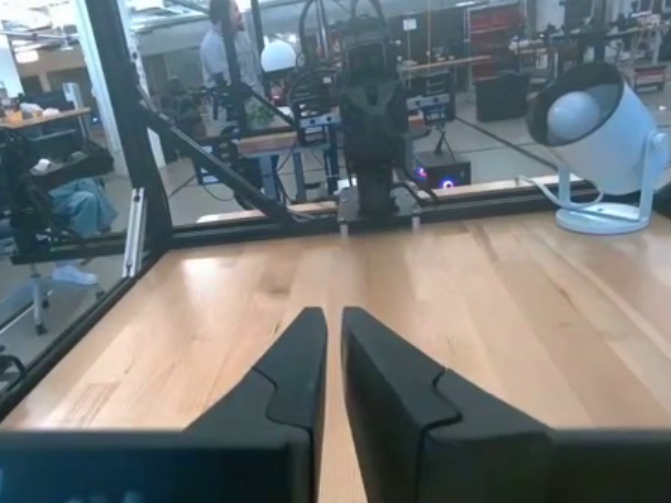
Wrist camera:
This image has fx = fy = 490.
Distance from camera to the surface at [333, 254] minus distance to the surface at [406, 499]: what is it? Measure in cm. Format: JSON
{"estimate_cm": 60.2}
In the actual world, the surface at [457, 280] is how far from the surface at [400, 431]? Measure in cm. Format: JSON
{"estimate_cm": 49.9}
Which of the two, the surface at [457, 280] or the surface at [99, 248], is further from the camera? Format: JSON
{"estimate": "surface at [99, 248]"}
